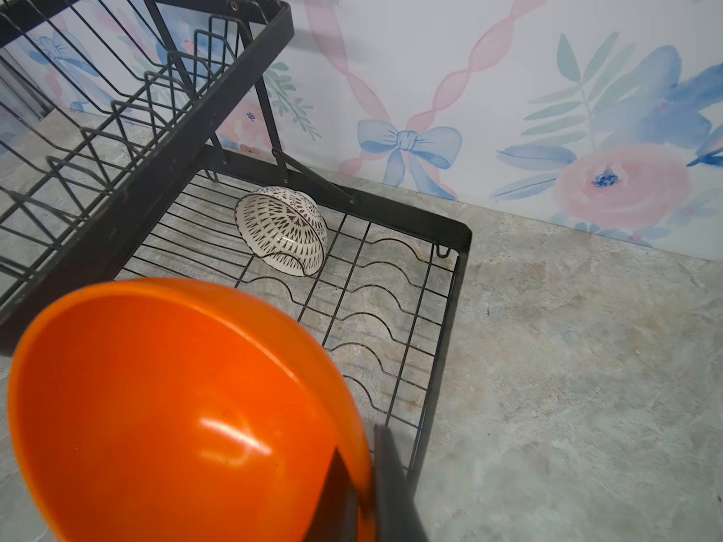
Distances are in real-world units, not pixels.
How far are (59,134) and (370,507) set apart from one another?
0.743m

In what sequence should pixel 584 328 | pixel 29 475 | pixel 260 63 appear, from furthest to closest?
pixel 584 328 → pixel 260 63 → pixel 29 475

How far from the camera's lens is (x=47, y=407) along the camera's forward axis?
103 mm

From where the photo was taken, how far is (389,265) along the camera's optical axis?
41.5cm

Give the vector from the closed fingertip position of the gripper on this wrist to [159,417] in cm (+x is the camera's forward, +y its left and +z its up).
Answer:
(3.0, 8.4, -0.5)

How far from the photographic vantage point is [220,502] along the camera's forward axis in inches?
4.89

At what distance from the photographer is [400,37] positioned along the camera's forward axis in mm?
321

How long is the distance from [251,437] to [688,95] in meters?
0.446

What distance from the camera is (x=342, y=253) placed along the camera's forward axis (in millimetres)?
422

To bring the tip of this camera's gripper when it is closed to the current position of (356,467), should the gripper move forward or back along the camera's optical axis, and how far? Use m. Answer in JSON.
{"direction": "back", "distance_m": 0.024}

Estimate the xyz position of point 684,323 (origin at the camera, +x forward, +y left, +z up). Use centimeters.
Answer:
(38.3, -41.8, -6.3)

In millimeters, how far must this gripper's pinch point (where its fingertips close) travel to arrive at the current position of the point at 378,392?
261

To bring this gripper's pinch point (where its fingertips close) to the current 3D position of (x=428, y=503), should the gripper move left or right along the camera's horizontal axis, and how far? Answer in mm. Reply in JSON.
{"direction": "right", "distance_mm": 64}

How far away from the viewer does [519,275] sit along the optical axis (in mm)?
412

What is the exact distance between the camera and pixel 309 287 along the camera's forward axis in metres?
0.400

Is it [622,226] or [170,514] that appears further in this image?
[622,226]

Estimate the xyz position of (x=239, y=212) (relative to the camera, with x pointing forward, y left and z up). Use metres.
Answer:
(0.359, 0.143, 0.064)

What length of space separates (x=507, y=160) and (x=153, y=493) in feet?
1.446

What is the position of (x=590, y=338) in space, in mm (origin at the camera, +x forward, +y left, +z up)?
(373, -287, -79)

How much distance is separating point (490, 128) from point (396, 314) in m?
0.242

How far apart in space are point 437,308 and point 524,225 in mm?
195

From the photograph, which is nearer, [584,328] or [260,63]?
[260,63]

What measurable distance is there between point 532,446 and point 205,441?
13.06 inches

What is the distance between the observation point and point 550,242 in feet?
1.434

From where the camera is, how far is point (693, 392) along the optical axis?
0.345 meters

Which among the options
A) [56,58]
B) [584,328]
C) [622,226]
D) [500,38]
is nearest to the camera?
[500,38]

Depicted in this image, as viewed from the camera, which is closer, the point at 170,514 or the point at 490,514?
the point at 170,514
